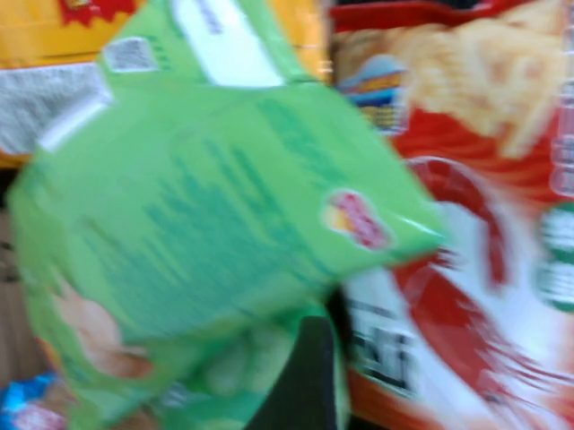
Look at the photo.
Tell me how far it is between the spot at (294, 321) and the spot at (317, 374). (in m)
0.119 m or so.
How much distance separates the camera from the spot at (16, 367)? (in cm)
28.2 cm from the camera.
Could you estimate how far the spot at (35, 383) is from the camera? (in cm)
Close to 28.0 cm.
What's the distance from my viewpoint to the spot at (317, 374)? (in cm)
It's about 8.7 cm away.
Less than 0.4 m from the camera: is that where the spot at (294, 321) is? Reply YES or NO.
YES.
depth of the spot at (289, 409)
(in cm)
Around 7.7 cm.
